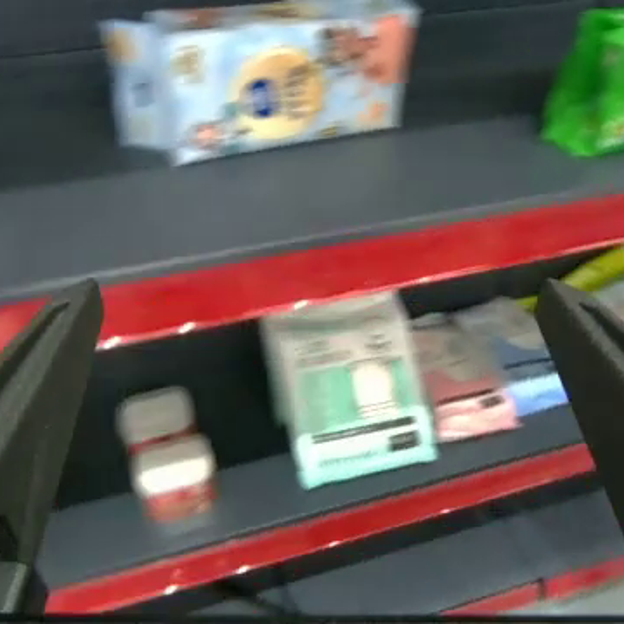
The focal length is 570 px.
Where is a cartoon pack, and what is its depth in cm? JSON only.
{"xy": [243, 78], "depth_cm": 46.1}
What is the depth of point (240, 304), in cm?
41.4
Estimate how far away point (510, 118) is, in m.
0.537
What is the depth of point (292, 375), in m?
0.726
